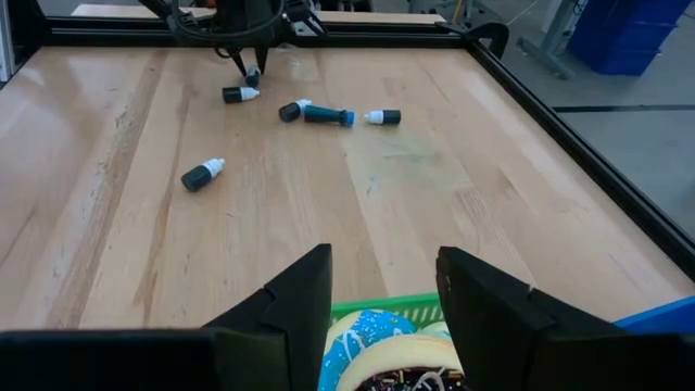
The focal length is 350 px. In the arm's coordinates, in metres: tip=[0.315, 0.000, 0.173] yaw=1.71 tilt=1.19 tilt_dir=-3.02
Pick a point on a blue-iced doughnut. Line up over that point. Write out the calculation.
Blue-iced doughnut: at (367, 326)
Where the gripper would land: (361, 366)
Offset right in the image ≈ 0.006 m
Offset up in the image ≈ 0.035 m
Image right, in the arm's axes = (cos(yaw), sin(yaw)) = (cos(1.71), sin(1.71)) = (-0.139, 0.990)
Image up, in the arm's axes = (-sin(yaw), cos(yaw)) = (-0.990, -0.139)
Move = offset right × image right + offset up × image up = 0.006 × (-0.139, 0.990) + 0.035 × (-0.990, -0.139) = (-0.035, 0.001) m
Goal = tip + move = (0.315, 0.000) + (-0.035, 0.001) = (0.280, 0.001) m
Length of the move = √((-0.035)² + 0.001²) = 0.035 m
Lined up already (within 0.02 m)? 0.035 ≥ 0.02, so no
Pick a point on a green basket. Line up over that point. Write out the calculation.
Green basket: at (416, 307)
Where the gripper would land: (361, 366)
Offset right in the image ≈ 0.041 m
Offset up in the image ≈ 0.057 m
Image right, in the arm's axes = (cos(yaw), sin(yaw)) = (cos(1.71), sin(1.71)) = (-0.139, 0.990)
Image up, in the arm's axes = (-sin(yaw), cos(yaw)) = (-0.990, -0.139)
Move = offset right × image right + offset up × image up = 0.041 × (-0.139, 0.990) + 0.057 × (-0.990, -0.139) = (-0.062, 0.033) m
Goal = tip + move = (0.315, 0.000) + (-0.062, 0.033) = (0.253, 0.033) m
Length of the move = √((-0.062)² + 0.033²) = 0.070 m
Lined up already (within 0.02 m)? 0.070 ≥ 0.02, so no
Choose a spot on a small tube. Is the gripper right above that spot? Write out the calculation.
Small tube: at (197, 178)
Where the gripper would land: (361, 366)
Offset right in the image ≈ -0.157 m
Offset up in the image ≈ 0.204 m
Image right, in the arm's axes = (cos(yaw), sin(yaw)) = (cos(1.71), sin(1.71)) = (-0.139, 0.990)
Image up, in the arm's axes = (-sin(yaw), cos(yaw)) = (-0.990, -0.139)
Move = offset right × image right + offset up × image up = -0.157 × (-0.139, 0.990) + 0.204 × (-0.990, -0.139) = (-0.180, -0.184) m
Goal = tip + move = (0.315, 0.000) + (-0.180, -0.184) = (0.135, -0.184) m
Length of the move = √((-0.180)² + (-0.184)²) = 0.257 m
Lined up (within 0.02 m)? 0.257 ≥ 0.02, so no
